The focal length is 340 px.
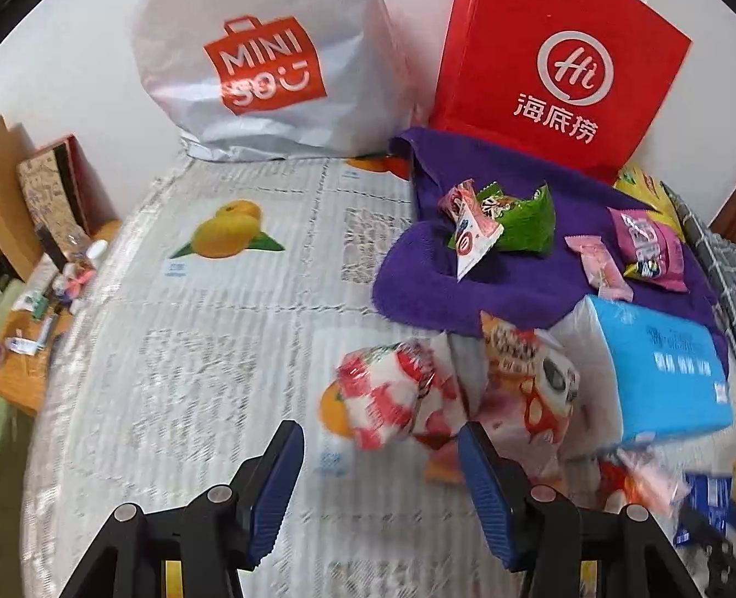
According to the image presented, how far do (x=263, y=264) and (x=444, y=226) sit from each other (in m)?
0.127

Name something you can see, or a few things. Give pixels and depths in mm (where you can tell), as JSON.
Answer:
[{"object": "red paper bag", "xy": [558, 65]}, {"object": "purple towel", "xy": [497, 285]}, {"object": "panda-printed packet", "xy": [536, 384], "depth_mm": 128}, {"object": "blue tissue pack", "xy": [662, 367], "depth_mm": 136}, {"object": "white Miniso bag", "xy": [266, 65], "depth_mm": 225}, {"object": "red-and-white checked snack packet", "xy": [387, 400], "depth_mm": 148}]

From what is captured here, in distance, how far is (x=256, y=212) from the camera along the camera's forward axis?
10.14 inches

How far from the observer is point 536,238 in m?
0.230

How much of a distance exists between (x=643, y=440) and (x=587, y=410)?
0.039m

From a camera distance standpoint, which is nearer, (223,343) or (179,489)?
(179,489)

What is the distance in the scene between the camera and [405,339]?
0.200 meters

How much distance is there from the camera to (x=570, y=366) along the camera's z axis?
13.5 cm

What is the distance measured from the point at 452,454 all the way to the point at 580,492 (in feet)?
0.308

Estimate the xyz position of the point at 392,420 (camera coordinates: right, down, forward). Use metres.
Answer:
(0.011, 0.054, 0.144)

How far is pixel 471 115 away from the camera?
0.968ft

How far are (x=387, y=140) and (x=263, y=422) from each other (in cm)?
27.6

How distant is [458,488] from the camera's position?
0.149 m

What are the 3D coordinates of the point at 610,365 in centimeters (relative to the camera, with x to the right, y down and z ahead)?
(12.4, 3.0, 13.8)

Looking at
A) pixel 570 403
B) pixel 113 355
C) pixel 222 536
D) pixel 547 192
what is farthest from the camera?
pixel 547 192

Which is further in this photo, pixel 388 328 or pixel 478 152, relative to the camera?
pixel 478 152

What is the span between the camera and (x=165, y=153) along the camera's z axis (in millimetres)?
433

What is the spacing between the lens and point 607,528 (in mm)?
52
